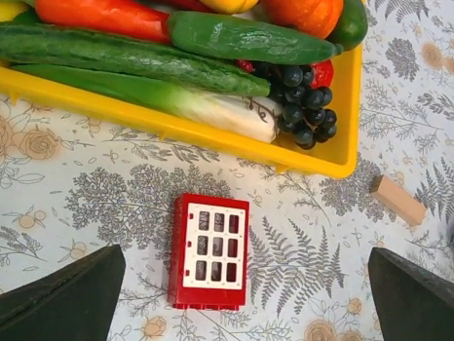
Q: Which side of the yellow tray at (329, 160) would you tap to send it toward the middle of the picture, left or right?
A: left
B: right
A: B
Q: After the wrist spins the camera 180 degrees about its viewing axis, where does the yellow tray at (329, 160) appear, left or right?
A: right
B: left
A: B
